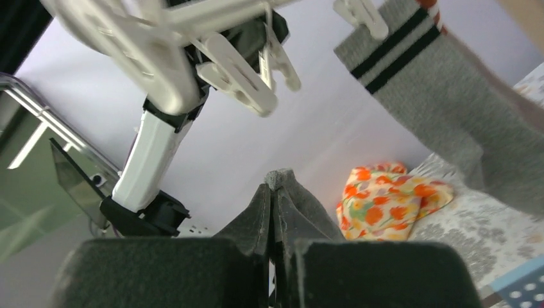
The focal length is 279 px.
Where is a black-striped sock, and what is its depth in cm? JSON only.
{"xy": [417, 83], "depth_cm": 23.1}
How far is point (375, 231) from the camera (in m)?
0.553
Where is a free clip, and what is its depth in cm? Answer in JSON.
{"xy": [237, 77], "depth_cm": 14.9}
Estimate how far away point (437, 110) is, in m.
0.236
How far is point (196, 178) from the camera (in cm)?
80.9
